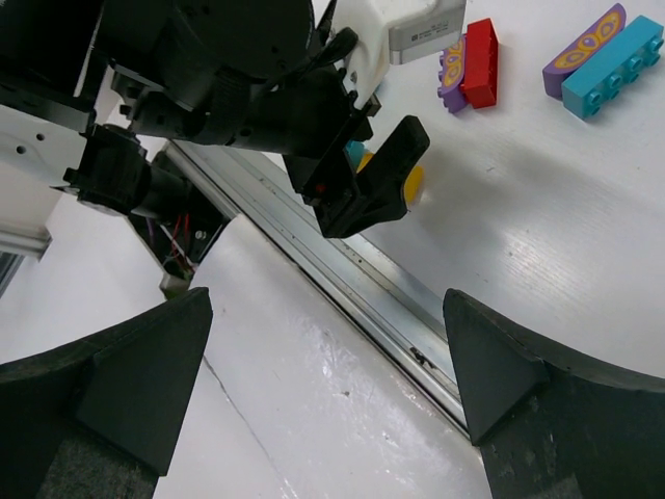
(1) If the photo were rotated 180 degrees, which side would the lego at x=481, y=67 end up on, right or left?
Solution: left
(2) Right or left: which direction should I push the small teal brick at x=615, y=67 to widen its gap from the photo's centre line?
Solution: right
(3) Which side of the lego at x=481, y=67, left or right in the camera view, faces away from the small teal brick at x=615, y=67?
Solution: left
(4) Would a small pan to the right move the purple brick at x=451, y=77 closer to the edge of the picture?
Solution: no
